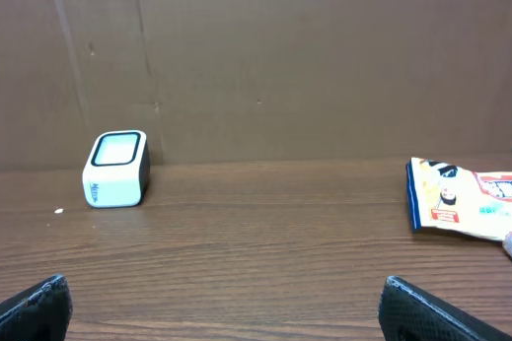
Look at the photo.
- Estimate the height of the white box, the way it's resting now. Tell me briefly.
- It stands 8.7 cm high.
